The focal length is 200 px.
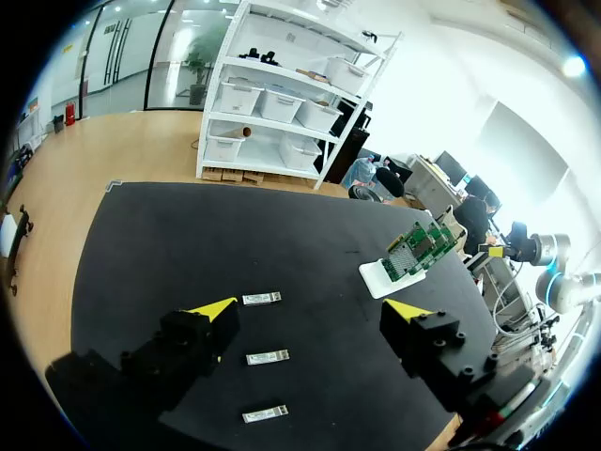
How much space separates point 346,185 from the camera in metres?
2.271

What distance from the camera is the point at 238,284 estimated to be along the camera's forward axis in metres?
0.276

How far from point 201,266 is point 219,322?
8.71 inches

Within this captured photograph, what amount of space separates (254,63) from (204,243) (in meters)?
1.280

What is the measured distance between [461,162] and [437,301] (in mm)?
3275

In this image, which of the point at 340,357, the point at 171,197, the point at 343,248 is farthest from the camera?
the point at 343,248

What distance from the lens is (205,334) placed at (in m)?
0.066

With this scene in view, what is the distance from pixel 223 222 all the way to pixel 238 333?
0.198 meters

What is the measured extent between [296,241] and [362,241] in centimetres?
17.9

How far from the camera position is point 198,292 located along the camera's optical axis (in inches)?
9.37

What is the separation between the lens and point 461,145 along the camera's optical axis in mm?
2392

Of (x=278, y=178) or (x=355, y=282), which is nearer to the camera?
(x=355, y=282)

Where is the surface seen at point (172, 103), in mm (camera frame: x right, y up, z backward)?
(-2127, 1954, -2035)

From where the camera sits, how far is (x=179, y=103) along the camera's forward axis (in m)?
2.104

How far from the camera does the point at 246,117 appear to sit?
1166mm

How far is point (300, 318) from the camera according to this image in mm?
280

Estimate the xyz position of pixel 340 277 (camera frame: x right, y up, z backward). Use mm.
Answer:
(59, -91, -366)

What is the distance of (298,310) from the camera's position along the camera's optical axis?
0.942 ft

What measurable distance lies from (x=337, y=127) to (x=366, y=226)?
1518mm

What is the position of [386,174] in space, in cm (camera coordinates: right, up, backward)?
(65.5, 47.2, -154.8)

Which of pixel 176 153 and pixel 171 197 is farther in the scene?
pixel 176 153

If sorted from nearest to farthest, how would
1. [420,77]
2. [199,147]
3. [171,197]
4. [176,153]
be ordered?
1. [171,197]
2. [199,147]
3. [176,153]
4. [420,77]
